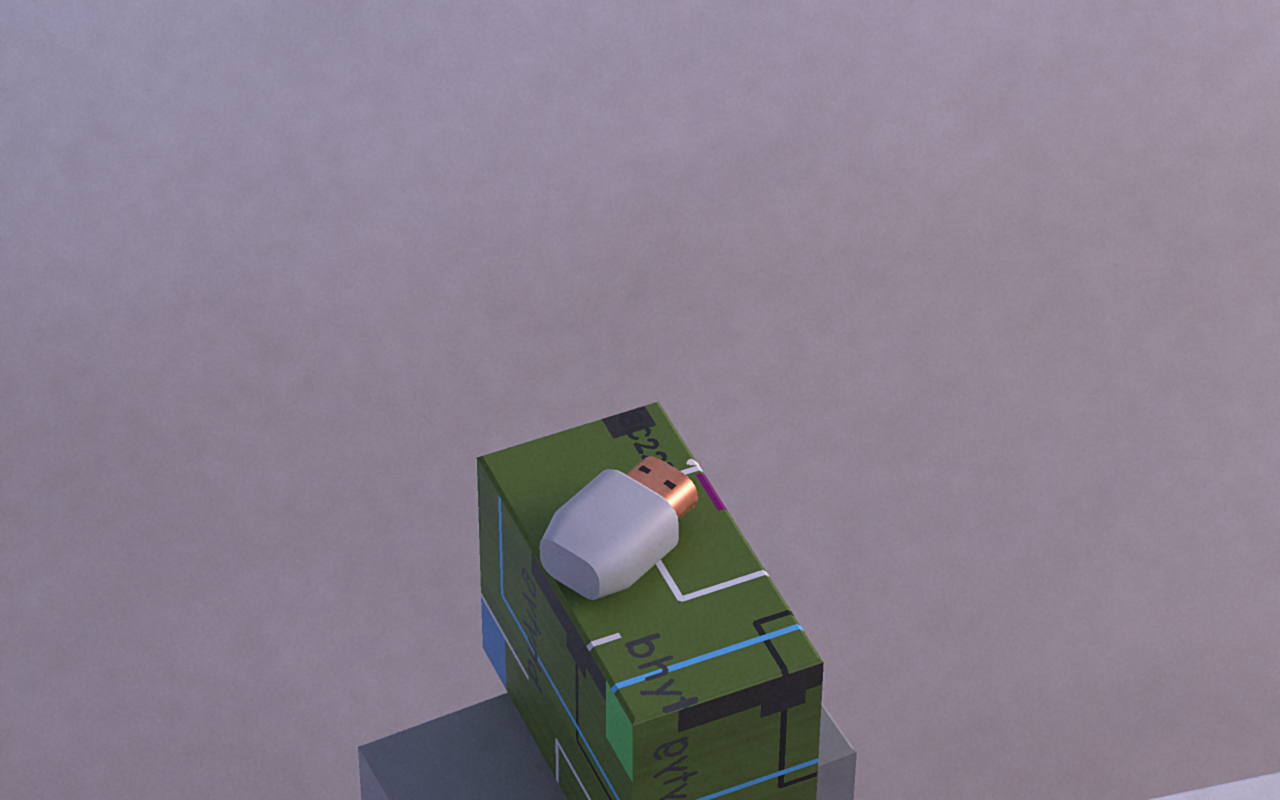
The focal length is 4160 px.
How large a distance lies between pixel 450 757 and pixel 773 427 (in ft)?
1.456

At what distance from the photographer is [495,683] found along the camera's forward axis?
1.211 m

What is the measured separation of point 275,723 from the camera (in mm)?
1198

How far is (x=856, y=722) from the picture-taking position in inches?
49.93

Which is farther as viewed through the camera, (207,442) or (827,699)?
(827,699)

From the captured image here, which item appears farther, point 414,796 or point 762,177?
point 762,177

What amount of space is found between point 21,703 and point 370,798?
17.44 inches

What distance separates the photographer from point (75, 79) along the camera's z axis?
1.015 metres

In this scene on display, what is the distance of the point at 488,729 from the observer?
73.8 cm

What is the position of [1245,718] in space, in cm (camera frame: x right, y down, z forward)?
(19.2, 10.1, 131.9)

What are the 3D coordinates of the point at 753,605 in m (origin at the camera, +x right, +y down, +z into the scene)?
(0.019, 0.034, 0.691)

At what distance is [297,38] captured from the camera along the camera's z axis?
102.5cm

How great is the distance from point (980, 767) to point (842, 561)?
119 mm

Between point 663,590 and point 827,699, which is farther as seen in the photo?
point 827,699

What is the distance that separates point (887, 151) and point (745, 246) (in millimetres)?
46

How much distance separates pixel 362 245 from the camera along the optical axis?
1.078 metres

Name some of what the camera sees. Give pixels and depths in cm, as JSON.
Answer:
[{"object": "box", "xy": [651, 650], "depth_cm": 68.3}]

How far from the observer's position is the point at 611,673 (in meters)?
0.680
